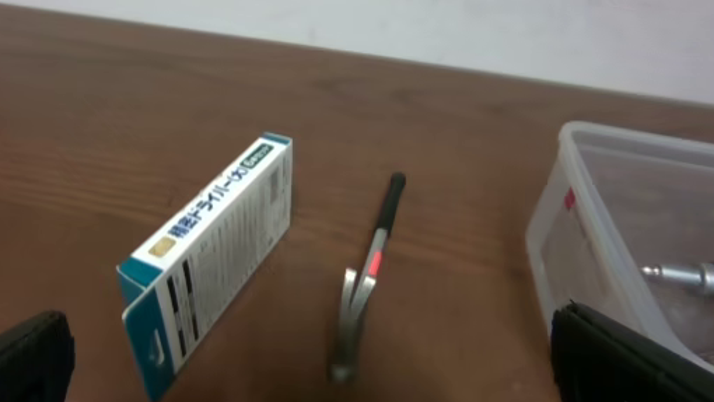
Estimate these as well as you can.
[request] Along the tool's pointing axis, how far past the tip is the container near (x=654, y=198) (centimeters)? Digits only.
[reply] 21.0
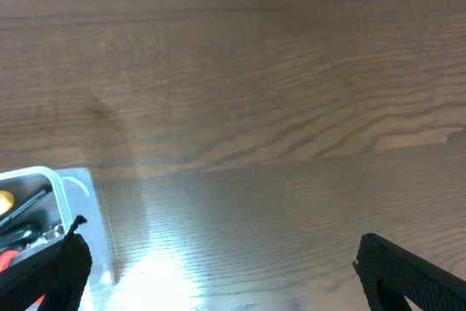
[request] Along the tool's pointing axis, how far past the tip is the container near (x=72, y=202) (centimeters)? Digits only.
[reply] 22.0
